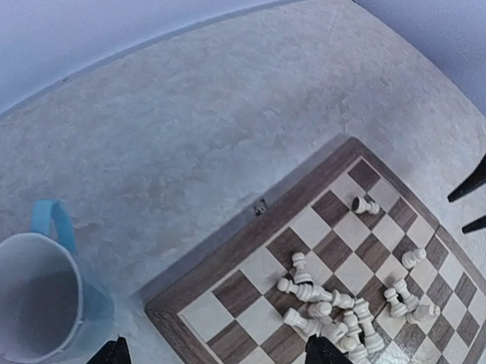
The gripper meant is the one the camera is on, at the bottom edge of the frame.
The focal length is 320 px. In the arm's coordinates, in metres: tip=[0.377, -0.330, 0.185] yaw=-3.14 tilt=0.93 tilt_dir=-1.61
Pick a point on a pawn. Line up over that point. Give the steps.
Pawn: pixel (360, 206)
Where the gripper would land: (207, 351)
Error right in the image ≈ 0.147 m
Error up in the image ≈ 0.121 m
Image right, in the arm's axes = (cos(yaw), sin(yaw)) = (cos(-3.14), sin(-3.14)) = (-1.000, -0.002)
Image up, in the arm's axes = (-sin(yaw), cos(yaw)) = (0.002, -1.000)
Move = error right · image right + error up · image up = 0.147 · (-1.000, -0.002) + 0.121 · (0.002, -1.000) = (-0.147, -0.121) m
Goal = tip + move = (0.377, -0.330) + (-0.147, -0.121) = (0.230, -0.451) m
Length of the move = √((-0.147)² + (-0.121)²) = 0.190 m
Lined up already (within 0.02 m)? 0.190 ≥ 0.02, so no
